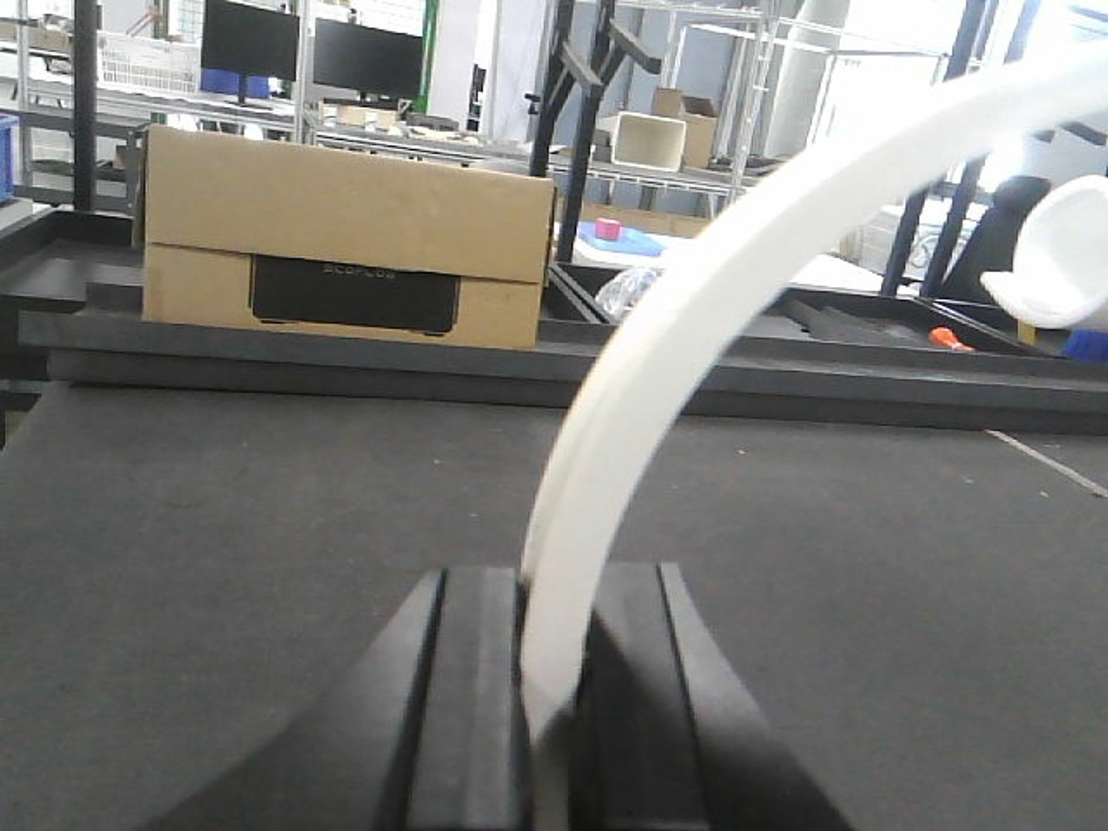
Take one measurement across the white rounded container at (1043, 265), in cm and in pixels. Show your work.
Physical size ~ 30.8 cm
Edges: (1043, 199), (1043, 328)
Size in the image = 328 - 199 = 129 px
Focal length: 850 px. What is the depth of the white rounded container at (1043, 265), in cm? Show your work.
Distance from the camera = focal length * physical size / size in the image = 850 * 30.8 / 129 = 202.9 cm
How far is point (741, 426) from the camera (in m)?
1.159
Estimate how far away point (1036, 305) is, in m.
1.968
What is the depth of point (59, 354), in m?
0.931
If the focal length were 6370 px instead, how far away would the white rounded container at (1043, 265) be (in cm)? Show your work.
Distance from the camera = focal length * physical size / size in the image = 6370 * 30.8 / 129 = 1520.9 cm
